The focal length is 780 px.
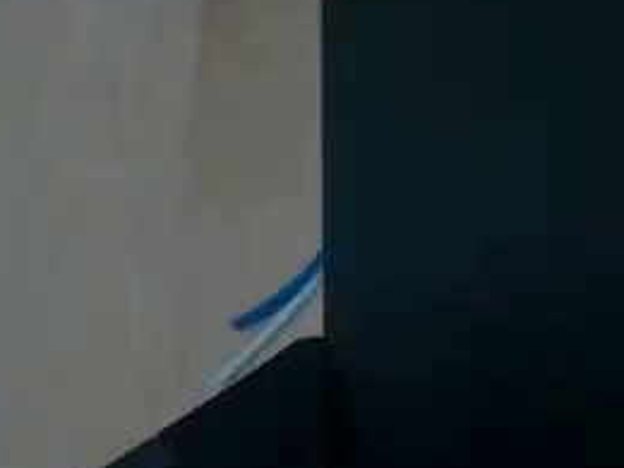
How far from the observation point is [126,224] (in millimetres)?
214

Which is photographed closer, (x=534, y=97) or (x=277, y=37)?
(x=534, y=97)

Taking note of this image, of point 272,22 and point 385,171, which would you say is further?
point 272,22

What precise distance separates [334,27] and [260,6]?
0.367ft

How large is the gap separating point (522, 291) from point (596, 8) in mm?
41

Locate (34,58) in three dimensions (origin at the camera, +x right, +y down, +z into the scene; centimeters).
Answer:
(-7.6, -4.9, 23.2)

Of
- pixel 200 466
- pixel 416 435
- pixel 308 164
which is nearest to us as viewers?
pixel 200 466

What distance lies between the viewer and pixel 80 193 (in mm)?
220

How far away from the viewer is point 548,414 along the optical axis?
9.1 centimetres

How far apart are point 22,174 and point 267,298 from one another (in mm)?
80

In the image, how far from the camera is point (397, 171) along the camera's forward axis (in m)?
0.101

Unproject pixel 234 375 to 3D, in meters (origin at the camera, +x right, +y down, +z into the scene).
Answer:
(-0.018, 0.035, 0.197)

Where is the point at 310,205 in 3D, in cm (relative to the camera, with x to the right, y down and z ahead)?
(0.0, -0.7, 19.8)

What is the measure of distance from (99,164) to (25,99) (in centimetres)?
3.1

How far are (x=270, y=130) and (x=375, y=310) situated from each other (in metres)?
0.116

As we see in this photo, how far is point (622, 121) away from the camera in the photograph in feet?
0.321

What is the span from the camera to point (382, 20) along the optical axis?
0.348 feet

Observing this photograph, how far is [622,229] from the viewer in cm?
9.5

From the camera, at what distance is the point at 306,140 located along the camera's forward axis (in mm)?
202

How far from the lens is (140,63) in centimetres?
22.1

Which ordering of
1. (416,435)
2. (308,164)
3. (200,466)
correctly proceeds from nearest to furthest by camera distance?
1. (200,466)
2. (416,435)
3. (308,164)

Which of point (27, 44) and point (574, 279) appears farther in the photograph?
point (27, 44)
